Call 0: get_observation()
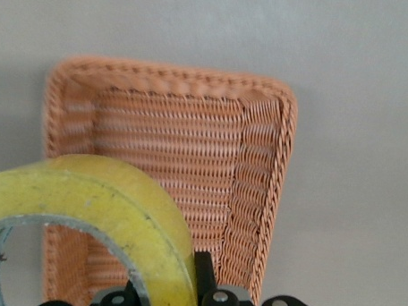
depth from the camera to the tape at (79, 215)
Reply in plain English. Around 11.4 centimeters.
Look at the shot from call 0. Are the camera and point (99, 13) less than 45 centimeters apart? yes
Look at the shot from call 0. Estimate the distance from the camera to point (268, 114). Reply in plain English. Approximately 35.9 centimeters.
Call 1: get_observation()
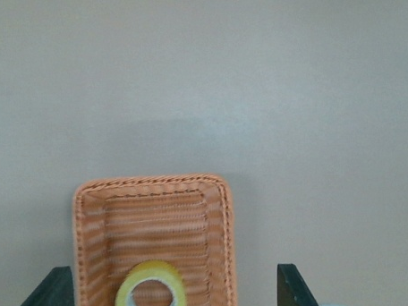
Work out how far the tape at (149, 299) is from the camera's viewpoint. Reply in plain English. The depth is 57.4 centimeters.
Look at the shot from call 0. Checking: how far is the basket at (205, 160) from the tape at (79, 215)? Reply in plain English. ~28.4 centimeters
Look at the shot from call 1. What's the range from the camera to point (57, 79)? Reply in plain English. Depth: 57.0 centimeters.
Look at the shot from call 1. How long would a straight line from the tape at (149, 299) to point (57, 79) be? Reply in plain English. Around 39.7 centimeters.
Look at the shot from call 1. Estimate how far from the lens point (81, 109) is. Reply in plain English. Approximately 57.3 centimeters.
